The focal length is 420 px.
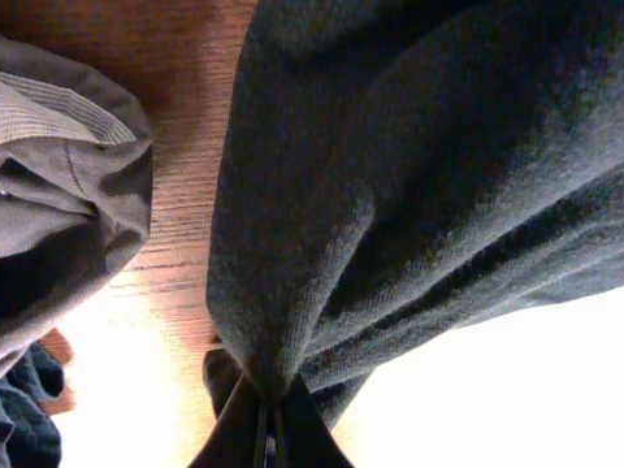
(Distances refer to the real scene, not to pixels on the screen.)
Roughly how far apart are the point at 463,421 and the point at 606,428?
0.10m

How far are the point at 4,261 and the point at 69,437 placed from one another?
13.7 centimetres

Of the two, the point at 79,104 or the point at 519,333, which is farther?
the point at 519,333

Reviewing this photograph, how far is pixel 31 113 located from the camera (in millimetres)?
79

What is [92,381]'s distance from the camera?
0.17m

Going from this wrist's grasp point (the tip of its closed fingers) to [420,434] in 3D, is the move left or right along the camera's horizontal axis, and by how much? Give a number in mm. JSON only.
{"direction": "right", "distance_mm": 72}

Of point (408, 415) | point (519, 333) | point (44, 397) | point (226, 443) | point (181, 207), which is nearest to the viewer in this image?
point (226, 443)

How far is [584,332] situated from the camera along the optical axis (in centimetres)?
20.6

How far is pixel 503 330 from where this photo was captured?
0.642 feet

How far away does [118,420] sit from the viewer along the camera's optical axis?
198 millimetres

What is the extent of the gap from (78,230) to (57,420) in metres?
0.14

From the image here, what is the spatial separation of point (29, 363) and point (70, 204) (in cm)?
8.4

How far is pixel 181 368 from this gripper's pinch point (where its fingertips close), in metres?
0.10

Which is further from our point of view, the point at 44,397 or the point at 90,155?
the point at 44,397

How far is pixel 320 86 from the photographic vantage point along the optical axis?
10.9cm

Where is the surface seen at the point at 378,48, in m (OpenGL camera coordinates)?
(0.017, 0.046, -0.107)

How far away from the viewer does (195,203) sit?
128 mm

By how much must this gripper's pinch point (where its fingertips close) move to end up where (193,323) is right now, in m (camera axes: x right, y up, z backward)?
(-0.037, -0.001, -0.067)

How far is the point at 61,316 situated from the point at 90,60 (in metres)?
0.07

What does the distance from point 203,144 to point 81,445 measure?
0.19m

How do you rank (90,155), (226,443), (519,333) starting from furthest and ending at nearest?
(519,333) → (90,155) → (226,443)

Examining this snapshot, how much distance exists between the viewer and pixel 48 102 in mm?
84

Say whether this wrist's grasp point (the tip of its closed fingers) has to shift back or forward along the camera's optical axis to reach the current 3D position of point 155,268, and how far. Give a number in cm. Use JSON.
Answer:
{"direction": "forward", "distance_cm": 4.7}

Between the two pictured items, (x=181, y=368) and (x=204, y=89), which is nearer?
(x=204, y=89)

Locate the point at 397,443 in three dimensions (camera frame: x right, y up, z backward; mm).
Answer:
(50, -124, -254)

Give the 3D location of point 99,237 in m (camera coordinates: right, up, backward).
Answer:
(-0.057, -0.001, -0.109)

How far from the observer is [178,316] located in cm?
15.8
